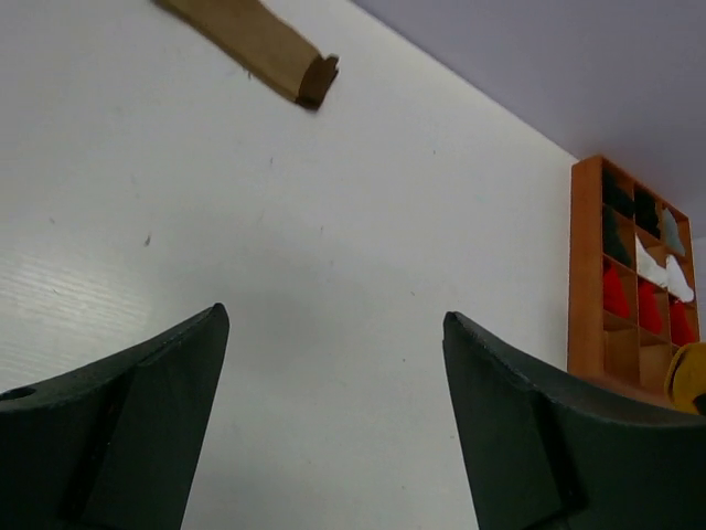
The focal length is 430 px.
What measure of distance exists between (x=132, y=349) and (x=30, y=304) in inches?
11.20

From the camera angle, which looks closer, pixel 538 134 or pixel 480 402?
pixel 480 402

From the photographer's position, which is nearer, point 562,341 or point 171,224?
point 171,224

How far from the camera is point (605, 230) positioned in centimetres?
64.1

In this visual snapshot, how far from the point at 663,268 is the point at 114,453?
0.815 metres

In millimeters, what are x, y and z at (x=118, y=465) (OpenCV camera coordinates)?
(-45, 38, 82)

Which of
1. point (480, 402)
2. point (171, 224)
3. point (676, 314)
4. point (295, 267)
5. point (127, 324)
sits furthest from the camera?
point (676, 314)

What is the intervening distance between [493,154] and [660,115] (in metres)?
0.241

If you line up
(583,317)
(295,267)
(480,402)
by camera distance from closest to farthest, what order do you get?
(480,402), (295,267), (583,317)

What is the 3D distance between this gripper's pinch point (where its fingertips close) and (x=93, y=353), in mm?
269

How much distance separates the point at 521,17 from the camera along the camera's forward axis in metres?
0.517

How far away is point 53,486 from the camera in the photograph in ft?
0.215

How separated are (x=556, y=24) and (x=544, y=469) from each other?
593 mm

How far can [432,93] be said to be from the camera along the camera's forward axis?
0.580 meters

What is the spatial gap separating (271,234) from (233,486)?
0.739 ft

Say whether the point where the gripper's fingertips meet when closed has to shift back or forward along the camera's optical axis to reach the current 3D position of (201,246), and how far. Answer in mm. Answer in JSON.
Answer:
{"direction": "forward", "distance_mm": 238}

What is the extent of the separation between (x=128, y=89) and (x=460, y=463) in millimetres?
501

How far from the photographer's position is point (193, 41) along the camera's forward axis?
42.6 cm

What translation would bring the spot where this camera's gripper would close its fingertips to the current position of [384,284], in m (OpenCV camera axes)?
(0.042, 0.000, 0.325)

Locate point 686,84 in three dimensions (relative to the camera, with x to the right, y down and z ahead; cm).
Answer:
(43.4, -23.7, 55.3)

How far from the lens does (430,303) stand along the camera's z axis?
0.500m

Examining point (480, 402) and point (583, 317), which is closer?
point (480, 402)

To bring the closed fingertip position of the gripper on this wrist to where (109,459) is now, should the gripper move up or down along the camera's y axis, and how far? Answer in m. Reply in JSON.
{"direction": "down", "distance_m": 0.018}

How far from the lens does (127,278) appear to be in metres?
0.352

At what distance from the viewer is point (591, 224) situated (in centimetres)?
63.4

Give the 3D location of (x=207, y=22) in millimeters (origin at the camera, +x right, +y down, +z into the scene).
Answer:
(-143, -245, 428)

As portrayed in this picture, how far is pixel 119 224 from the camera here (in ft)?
1.175
